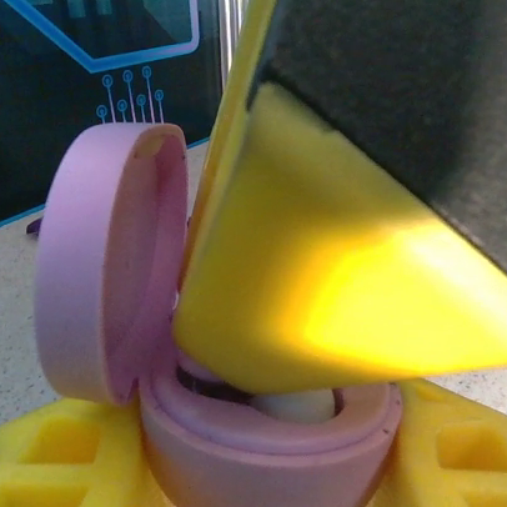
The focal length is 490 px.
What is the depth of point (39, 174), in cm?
63.3
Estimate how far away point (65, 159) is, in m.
0.056
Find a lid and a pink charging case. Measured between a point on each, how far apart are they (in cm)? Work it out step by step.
Lid: at (109, 217), depth ≈ 5.2 cm
Pink charging case: at (231, 465), depth ≈ 5.6 cm
Difference in the image plane ≈ 3.1 cm
Depth difference = 5.6 − 5.2 = 0.4 cm
Distance = √(difference in the image plane² + depth difference²) = √(3.1² + 0.4²) = 3.1 cm
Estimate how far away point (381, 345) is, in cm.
4.6
